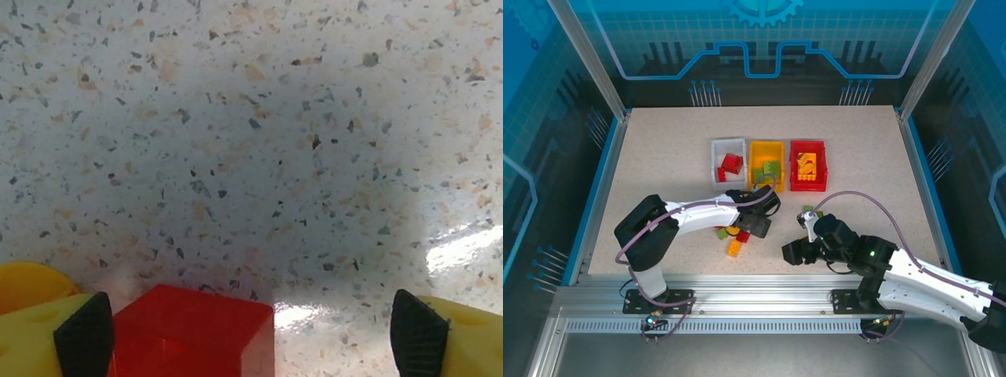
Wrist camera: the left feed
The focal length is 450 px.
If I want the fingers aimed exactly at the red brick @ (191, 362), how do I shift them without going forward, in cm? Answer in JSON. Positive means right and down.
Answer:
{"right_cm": -1.3, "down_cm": 0.8}
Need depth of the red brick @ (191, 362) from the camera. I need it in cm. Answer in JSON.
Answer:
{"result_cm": 9.3}
